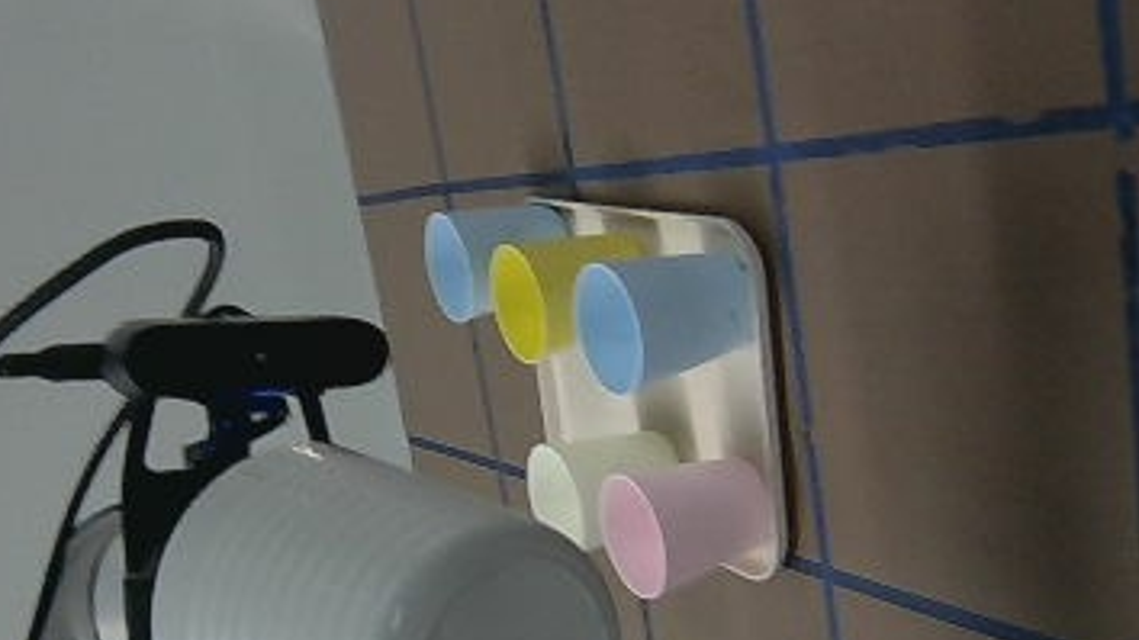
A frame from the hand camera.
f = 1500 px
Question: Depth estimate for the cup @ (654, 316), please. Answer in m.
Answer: 0.803

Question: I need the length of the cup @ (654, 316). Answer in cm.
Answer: 10.1

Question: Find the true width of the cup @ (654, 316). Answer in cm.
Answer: 6.3

